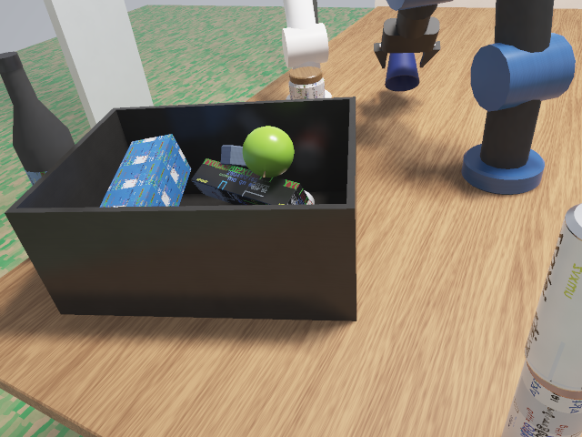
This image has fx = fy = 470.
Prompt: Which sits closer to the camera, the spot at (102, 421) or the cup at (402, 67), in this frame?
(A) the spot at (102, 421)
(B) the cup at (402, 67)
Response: A

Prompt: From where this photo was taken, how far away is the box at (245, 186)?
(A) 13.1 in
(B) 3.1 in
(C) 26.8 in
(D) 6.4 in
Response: C

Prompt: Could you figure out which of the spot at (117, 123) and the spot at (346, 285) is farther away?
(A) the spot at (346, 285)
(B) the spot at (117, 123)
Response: B

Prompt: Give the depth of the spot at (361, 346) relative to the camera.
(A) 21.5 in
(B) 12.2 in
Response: A

